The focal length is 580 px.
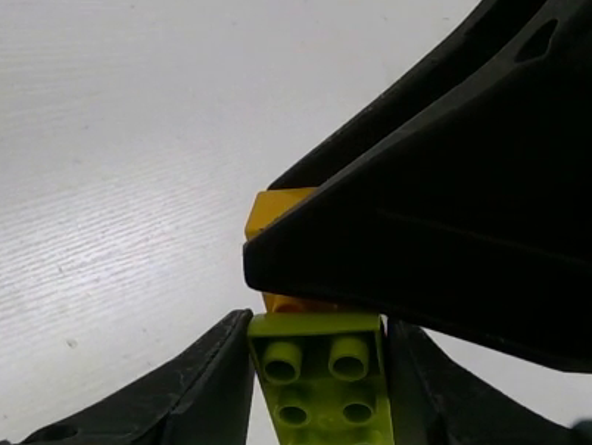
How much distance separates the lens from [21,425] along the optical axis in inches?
10.75

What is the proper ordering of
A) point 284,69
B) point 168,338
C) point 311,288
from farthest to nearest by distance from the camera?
point 284,69, point 168,338, point 311,288

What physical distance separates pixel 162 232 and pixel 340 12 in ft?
0.911

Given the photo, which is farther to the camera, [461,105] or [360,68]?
[360,68]

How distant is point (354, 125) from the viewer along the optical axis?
14.3 centimetres

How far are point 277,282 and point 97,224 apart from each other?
22.6 cm

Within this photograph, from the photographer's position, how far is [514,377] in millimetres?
469

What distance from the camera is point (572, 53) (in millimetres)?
89

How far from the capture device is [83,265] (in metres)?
0.316

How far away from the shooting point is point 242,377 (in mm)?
126

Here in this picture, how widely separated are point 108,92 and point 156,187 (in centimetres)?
6.5

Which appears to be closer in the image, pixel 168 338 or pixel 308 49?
pixel 168 338

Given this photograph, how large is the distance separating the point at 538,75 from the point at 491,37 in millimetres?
39

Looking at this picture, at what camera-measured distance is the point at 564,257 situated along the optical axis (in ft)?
0.341

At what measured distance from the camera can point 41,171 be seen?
12.75 inches

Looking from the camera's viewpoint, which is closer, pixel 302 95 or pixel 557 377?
pixel 302 95

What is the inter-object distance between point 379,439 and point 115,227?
0.230 meters

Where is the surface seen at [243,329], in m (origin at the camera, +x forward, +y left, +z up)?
(0.132, 0.012, -0.024)

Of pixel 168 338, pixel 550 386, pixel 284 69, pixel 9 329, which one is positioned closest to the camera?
pixel 9 329

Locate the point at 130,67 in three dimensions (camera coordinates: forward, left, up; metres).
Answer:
(0.378, 0.104, 0.097)

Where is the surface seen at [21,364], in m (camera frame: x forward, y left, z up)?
(0.283, 0.132, -0.069)

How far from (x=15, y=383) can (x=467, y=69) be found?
0.253 meters

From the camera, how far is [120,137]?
1.168 ft
